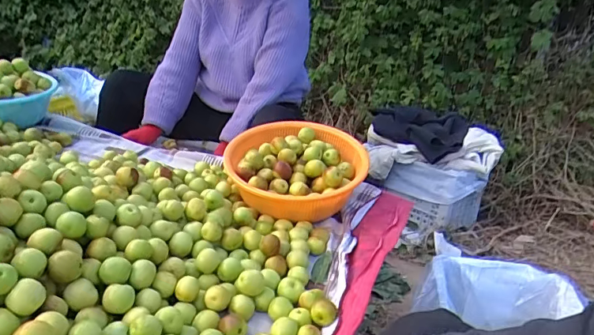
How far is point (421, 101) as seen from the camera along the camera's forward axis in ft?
6.939

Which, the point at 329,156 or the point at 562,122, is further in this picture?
the point at 562,122

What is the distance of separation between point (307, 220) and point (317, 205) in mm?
42

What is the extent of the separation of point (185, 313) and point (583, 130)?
81.61 inches

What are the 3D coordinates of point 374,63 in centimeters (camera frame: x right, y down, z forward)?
(37.7, -50.4, 216.1)

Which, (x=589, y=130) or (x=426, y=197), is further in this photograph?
(x=589, y=130)

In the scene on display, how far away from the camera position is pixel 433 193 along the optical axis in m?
1.571

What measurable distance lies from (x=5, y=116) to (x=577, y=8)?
2270 mm

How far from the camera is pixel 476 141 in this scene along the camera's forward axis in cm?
157.8

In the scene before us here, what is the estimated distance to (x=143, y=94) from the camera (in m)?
1.365

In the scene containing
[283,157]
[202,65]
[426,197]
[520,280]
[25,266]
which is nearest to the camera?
[25,266]

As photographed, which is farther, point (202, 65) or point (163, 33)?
point (163, 33)

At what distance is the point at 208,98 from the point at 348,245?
0.802 m

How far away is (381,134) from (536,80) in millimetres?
950

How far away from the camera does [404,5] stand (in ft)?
6.923

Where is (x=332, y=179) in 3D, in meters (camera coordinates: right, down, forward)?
(0.062, 0.022, 0.789)

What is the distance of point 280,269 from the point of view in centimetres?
65.2

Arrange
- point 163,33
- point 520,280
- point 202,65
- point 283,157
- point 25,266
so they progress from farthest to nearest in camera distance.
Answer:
point 163,33 > point 202,65 > point 520,280 > point 283,157 > point 25,266

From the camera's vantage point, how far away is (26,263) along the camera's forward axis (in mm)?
456

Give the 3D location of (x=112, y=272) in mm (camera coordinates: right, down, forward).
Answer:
(-213, 121, 515)

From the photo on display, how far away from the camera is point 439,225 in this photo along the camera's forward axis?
1.544 meters

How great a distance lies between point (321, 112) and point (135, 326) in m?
1.925

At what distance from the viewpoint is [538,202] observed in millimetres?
1858
